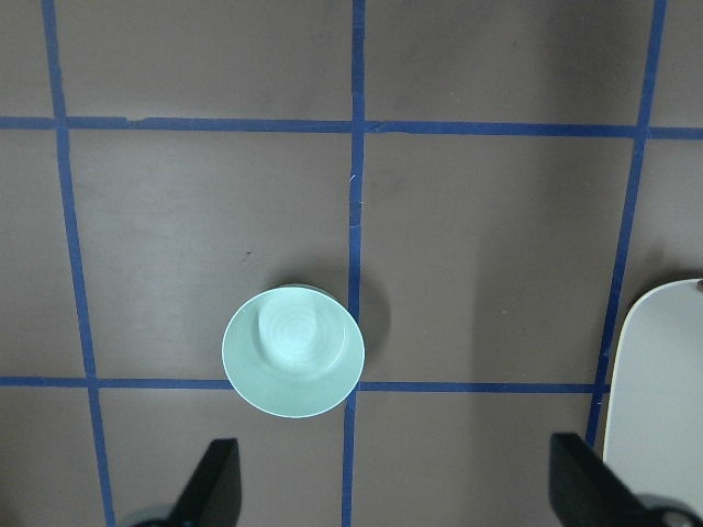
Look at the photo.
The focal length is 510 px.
Question: Before grasping the mint-green bowl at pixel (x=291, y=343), does the gripper need to go left? Return a boolean.
Answer: True

Question: From the fingertips, how far forward (along the gripper axis) is the mint-green bowl in cm?
Answer: Around 30.2 centimetres forward.

